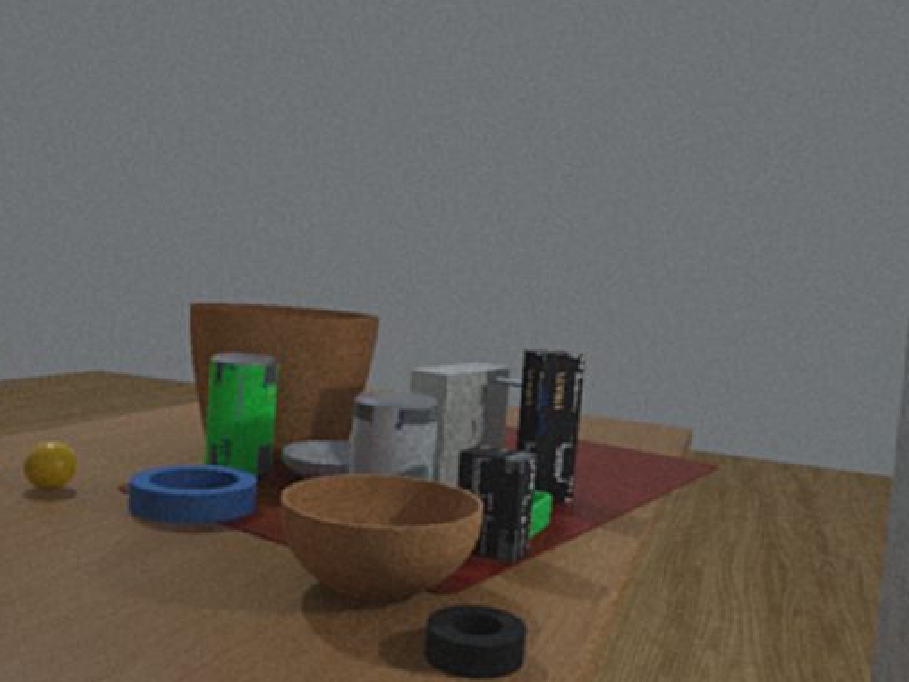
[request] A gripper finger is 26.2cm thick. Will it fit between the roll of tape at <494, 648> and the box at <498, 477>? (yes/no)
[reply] No
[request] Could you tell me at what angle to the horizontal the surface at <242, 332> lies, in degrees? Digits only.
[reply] 85
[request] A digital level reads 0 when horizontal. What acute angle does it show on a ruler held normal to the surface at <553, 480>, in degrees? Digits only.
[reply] 0
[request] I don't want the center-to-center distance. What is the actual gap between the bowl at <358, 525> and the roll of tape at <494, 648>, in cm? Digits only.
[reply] 3.0
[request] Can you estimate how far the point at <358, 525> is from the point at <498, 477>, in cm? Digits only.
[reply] 16.5
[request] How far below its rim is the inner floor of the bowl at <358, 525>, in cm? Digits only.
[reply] 5.8
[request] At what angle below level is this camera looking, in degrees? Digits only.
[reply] 4
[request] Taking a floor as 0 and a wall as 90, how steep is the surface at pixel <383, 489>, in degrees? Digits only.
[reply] 85
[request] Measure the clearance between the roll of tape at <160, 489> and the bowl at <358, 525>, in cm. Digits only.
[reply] 11.9
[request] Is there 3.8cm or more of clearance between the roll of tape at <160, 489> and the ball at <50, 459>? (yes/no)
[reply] Yes
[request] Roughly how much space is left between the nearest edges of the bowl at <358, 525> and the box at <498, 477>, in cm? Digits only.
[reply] 2.9
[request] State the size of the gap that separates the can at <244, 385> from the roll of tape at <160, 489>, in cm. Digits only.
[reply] 4.0
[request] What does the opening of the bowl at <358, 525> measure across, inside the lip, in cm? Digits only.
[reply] 13.4
